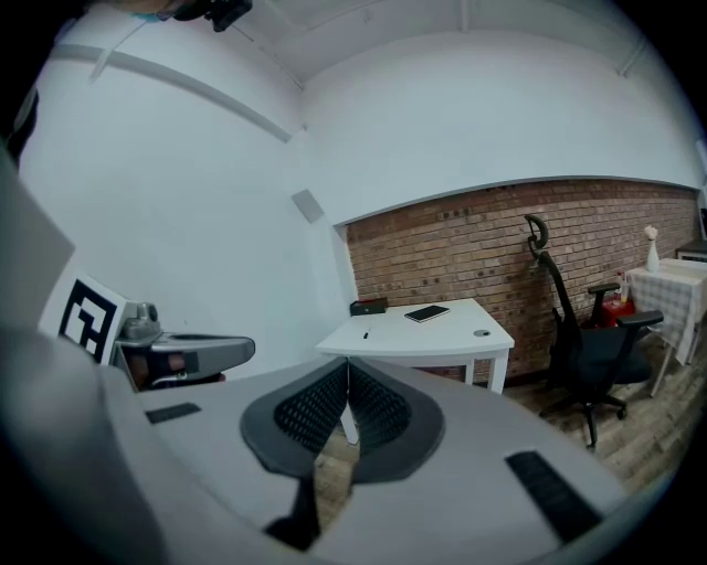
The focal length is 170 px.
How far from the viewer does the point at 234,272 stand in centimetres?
64.7

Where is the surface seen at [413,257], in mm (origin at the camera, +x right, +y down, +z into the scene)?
(407, -131, 1089)

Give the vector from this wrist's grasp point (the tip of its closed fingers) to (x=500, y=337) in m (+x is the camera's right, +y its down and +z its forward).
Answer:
(0.530, 0.161, 0.354)

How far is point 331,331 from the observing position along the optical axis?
1175 millimetres

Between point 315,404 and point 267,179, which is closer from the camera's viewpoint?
point 315,404

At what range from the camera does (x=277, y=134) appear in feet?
2.99

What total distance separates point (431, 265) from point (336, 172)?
925 mm

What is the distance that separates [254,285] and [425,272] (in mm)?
1012

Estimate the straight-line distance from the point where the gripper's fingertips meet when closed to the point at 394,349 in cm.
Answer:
56.5

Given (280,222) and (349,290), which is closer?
(280,222)

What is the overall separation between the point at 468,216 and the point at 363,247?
0.75 m

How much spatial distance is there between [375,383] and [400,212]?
3.852ft

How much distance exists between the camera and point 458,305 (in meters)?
0.89

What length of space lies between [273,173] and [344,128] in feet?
2.13

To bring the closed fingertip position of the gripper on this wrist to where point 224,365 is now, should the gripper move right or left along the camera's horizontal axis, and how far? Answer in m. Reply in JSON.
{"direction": "left", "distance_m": 0.108}

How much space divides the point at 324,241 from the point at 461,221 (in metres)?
0.92

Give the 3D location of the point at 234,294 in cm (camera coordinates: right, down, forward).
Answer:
(-51.1, 7.4, 63.2)

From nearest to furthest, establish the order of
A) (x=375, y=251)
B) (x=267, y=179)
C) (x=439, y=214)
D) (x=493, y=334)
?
1. (x=493, y=334)
2. (x=267, y=179)
3. (x=439, y=214)
4. (x=375, y=251)

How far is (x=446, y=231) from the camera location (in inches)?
38.65

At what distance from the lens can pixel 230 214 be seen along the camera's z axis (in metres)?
0.65

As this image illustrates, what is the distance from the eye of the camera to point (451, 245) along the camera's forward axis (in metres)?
0.98

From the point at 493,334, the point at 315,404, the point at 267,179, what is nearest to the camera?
the point at 315,404

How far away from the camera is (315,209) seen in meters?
1.07

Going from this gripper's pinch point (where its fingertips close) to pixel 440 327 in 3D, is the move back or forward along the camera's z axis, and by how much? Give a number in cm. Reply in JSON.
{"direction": "forward", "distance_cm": 57.8}

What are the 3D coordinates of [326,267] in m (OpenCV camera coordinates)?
(-0.186, -0.065, 1.138)

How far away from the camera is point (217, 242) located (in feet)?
1.92

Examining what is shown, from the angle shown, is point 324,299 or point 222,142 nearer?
point 222,142
